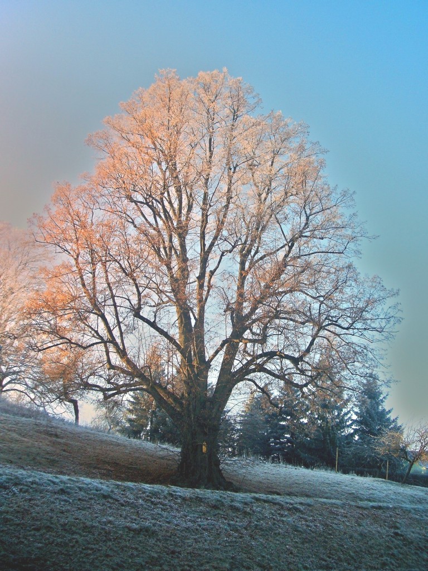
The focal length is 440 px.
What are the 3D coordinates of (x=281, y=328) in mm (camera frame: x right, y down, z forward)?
(1732, 1100, 11305)

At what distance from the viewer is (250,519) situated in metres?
7.99

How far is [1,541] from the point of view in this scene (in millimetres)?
5117

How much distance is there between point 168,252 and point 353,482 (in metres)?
10.9

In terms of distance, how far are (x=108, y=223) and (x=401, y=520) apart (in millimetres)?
10542

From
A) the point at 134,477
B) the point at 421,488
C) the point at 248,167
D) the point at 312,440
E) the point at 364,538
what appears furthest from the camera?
the point at 312,440

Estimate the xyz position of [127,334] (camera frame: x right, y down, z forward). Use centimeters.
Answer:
(-240, 135, 1212)

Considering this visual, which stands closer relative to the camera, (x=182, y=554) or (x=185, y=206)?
(x=182, y=554)

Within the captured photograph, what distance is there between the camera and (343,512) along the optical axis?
398 inches

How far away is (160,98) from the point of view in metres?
14.5

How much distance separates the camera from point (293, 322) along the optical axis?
11570 mm

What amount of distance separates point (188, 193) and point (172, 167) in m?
0.94

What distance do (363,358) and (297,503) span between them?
4.07 m

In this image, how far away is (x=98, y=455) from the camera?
12.7 meters

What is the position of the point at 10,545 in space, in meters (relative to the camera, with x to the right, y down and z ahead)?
(-2.36, 3.01, 5.08)

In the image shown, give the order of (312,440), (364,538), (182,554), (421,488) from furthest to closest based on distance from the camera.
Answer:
(312,440)
(421,488)
(364,538)
(182,554)

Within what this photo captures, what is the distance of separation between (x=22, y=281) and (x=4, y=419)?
880cm

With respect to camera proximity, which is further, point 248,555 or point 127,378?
point 127,378

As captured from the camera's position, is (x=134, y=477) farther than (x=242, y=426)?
No

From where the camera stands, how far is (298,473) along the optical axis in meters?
17.0

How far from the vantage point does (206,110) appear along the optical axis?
14711mm

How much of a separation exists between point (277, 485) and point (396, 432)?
39.0 ft

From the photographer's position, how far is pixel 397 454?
68.4 feet
